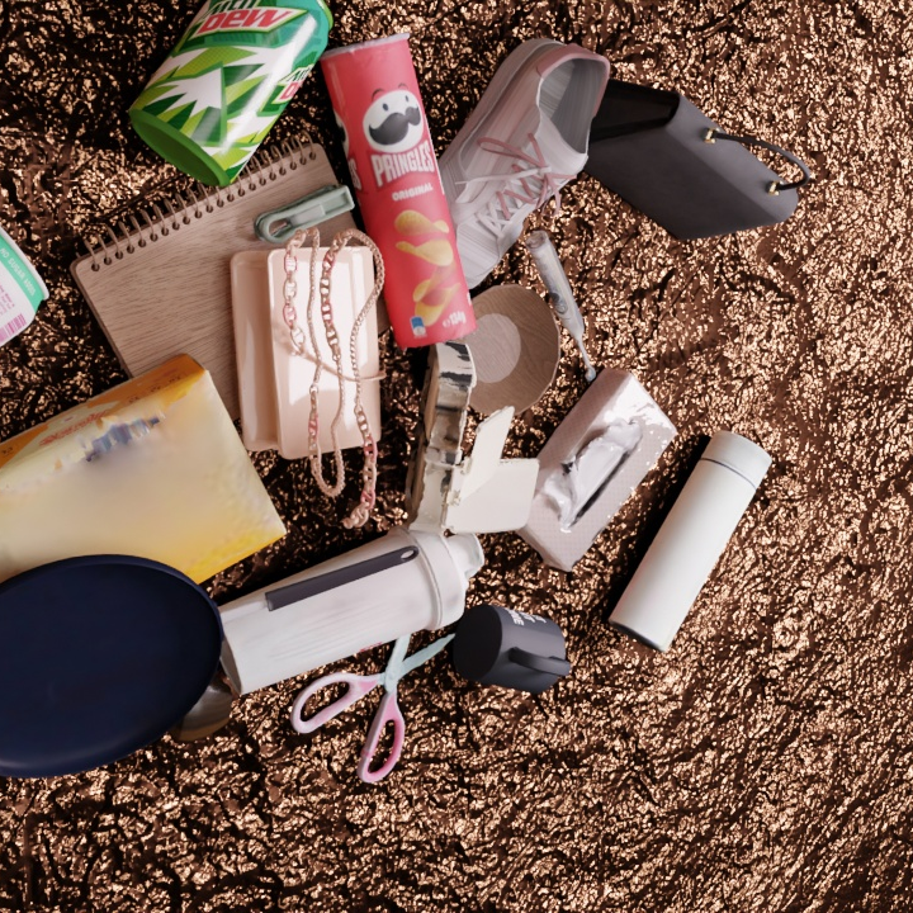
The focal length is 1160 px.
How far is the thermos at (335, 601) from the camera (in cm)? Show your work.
Opposite edges: (223, 646), (482, 558)
Physical span across the line of sight ≈ 22.7 cm
Apparent span = √((482 − 223)² + (646 − 558)²) = 274 px
Depth = focal length × physical span ÷ apparent span = 1160 × 22.7 ÷ 274 = 96.1 cm
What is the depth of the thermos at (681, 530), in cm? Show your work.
Opposite edges: (748, 439), (636, 637)
Physical span across the line of sight ≈ 23.1 cm
Apparent span = √((748 − 636)² + (637 − 439)²) = 227 px
Depth = focal length × physical span ÷ apparent span = 1160 × 23.1 ÷ 227 = 118.0 cm
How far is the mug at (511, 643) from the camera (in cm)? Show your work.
Opposite edges: (451, 645), (571, 665)
Physical span across the line of sight ≈ 11.1 cm
Apparent span = √((571 − 451)² + (665 − 645)²) = 122 px
Depth = focal length × physical span ÷ apparent span = 1160 × 11.1 ÷ 122 = 105.5 cm
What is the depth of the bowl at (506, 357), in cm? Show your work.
Opposite edges: (518, 285), (518, 413)
Physical span across the line of sight ≈ 11.3 cm
Apparent span = 413 − 285 = 128 px
Depth = focal length × physical span ÷ apparent span = 1160 × 11.3 ÷ 128 = 102.4 cm
